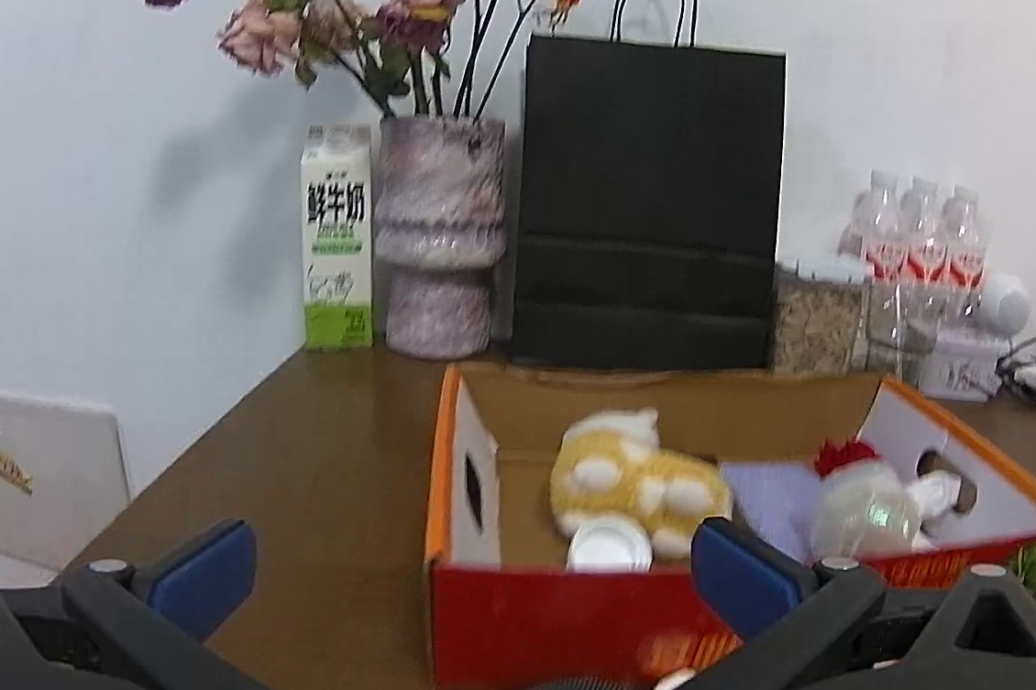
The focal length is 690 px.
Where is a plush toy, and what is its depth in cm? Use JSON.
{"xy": [610, 467], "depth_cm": 35.7}
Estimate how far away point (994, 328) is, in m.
0.65
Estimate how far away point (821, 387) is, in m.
0.46
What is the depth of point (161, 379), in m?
0.88
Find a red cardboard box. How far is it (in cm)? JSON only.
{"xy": [513, 620], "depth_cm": 24.6}
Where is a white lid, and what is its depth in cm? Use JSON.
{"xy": [610, 542], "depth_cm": 32.2}
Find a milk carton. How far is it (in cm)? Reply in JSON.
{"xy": [335, 157], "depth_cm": 66.5}
